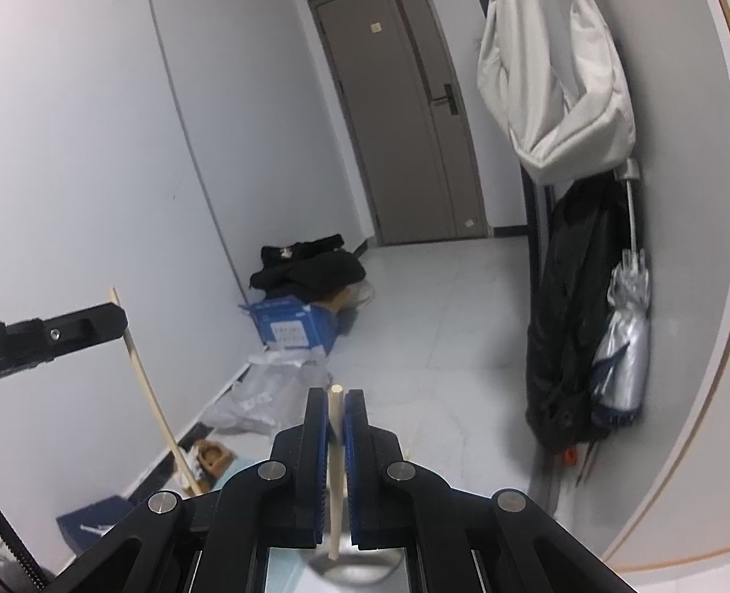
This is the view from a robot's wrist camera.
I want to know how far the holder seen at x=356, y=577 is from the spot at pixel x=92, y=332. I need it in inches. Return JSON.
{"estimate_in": 11.3}
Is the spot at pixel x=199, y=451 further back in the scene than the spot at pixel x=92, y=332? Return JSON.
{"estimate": true}
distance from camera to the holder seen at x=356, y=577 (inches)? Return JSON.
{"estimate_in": 9.6}
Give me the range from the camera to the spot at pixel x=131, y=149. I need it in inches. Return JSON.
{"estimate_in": 38.2}
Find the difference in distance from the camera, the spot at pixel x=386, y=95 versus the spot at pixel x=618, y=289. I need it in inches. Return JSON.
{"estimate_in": 71.7}
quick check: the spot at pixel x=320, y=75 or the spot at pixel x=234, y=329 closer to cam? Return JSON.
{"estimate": "spot at pixel x=234, y=329"}
